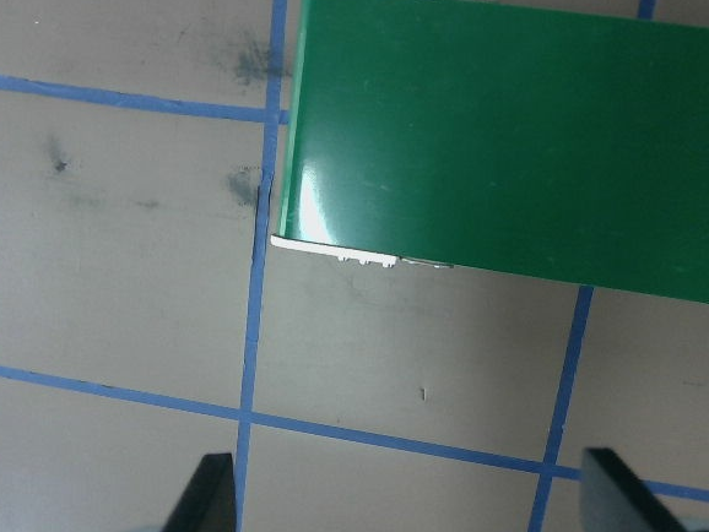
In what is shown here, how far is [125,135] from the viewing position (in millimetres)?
428

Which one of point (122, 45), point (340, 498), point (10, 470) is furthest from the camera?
point (10, 470)

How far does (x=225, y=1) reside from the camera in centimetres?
39.7

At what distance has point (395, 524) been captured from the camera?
0.463 metres

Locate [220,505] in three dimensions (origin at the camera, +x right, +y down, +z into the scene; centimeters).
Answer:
(-3.1, 5.5, 13.2)

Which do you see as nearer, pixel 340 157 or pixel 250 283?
pixel 340 157

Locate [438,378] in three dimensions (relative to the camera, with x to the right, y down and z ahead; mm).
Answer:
(64, 85, 432)

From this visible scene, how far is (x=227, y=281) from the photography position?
44.1 cm

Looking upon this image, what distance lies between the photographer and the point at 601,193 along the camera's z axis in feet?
1.046

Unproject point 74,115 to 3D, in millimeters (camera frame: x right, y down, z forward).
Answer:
(-213, -114, 431)

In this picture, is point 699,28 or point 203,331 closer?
point 699,28

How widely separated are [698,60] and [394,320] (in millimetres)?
252

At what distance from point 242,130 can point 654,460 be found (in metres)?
0.391

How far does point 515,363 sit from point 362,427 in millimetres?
129

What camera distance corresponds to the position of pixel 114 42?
16.33 inches

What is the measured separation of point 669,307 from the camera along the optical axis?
0.397 m

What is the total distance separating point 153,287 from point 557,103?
32.3cm

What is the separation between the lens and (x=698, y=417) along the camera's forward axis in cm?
41.0

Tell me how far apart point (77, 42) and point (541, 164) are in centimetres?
34.4

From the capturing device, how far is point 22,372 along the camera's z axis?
484mm

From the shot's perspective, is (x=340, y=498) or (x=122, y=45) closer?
(x=122, y=45)

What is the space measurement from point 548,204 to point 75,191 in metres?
0.351

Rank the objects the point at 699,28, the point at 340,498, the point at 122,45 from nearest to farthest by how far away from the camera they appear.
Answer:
the point at 699,28, the point at 122,45, the point at 340,498
